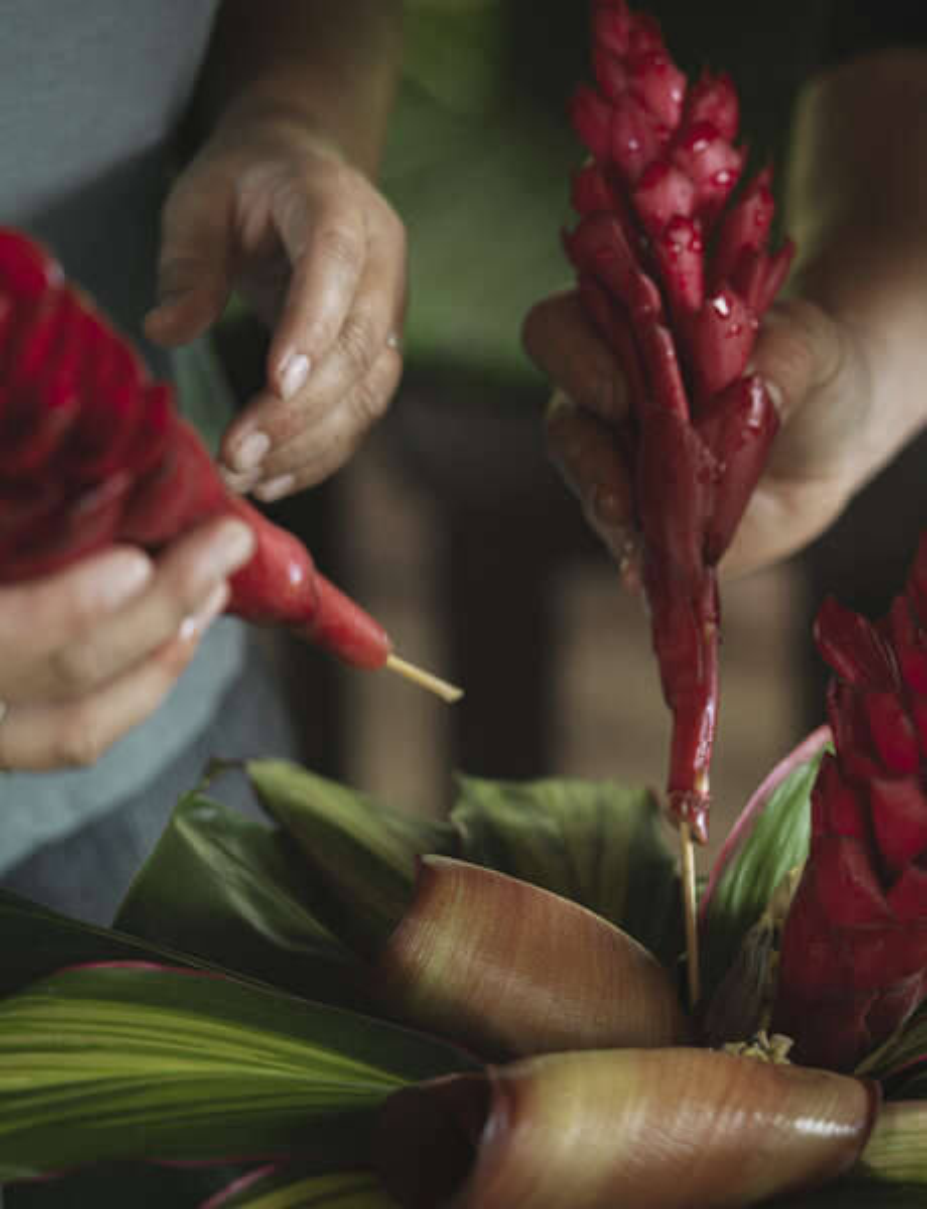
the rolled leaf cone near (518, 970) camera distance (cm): 56.5
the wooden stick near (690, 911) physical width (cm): 0.4
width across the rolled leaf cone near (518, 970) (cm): 5.1
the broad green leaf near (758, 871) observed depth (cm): 65.8
